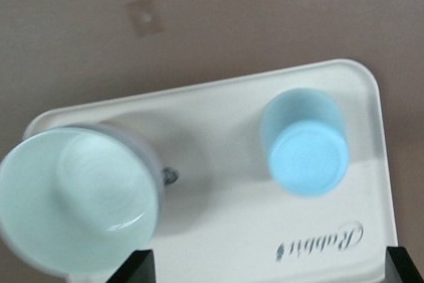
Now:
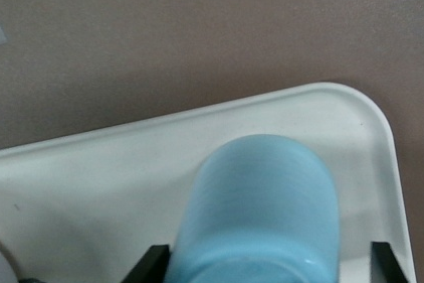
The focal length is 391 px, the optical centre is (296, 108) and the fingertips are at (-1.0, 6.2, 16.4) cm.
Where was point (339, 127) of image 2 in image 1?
[347, 85]
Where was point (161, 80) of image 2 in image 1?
[249, 55]
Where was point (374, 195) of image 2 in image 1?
[367, 125]
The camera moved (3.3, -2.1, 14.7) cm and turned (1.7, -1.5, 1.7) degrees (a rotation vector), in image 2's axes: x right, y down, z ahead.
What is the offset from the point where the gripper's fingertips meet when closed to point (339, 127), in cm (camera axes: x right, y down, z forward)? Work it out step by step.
In image 1: (347, 85)
Lens distortion: small
Corrected for the turn = (347, 85) rotated by (-1.7, 1.5, -1.7) degrees = (357, 95)
Shift in y = 95 - 127 = -32 px
Pixels from centre = 95 - 108 = -13 px
Depth = (focal length × move down - pixels from centre × move ahead) / shift = (391 × (-2.1) - (-13) × 14.7) / (-32) = (-821.1 - (-191.1)) / (-32) = -630 / (-32) = 19.7 cm
Right of the camera = (x - centre x) × depth / focal length = (339 - 296) × 19.7 / 391 = 2.2 cm
Down from the camera = (y - centre y) × depth / focal length = (127 - 108) × 19.7 / 391 = 1.0 cm
Offset = (right, down, depth) - fingertips = (2.2, 1.0, 19.7) - (-1.0, 6.2, 16.4) = (3.2, -5.2, 3.3) cm
Would closing now pinch that exact spot? no
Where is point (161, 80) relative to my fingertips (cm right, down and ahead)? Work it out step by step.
In image 1: (249, 55)
Lens distortion: small
Corrected for the turn = (249, 55) rotated by (-1.7, 1.5, -1.7) degrees = (258, 68)
Shift in x = 258 - 161 = 97 px
Pixels from centre = 258 - 296 = -38 px
Depth = (focal length × move right - pixels from centre × move ahead) / shift = (391 × 3.3 - (-38) × 14.7) / 97 = (1290.3 - (-558.6)) / 97 = 1848.9 / 97 = 19.1 cm
Right of the camera = (x - centre x) × depth / focal length = (161 - 296) × 19.1 / 391 = -6.6 cm
Down from the camera = (y - centre y) × depth / focal length = (80 - 108) × 19.1 / 391 = -1.4 cm
Offset = (right, down, depth) - fingertips = (-6.6, -1.4, 19.1) - (-1.0, 6.2, 16.4) = (-5.6, -7.6, 2.7) cm
Would closing now pinch that exact spot? no
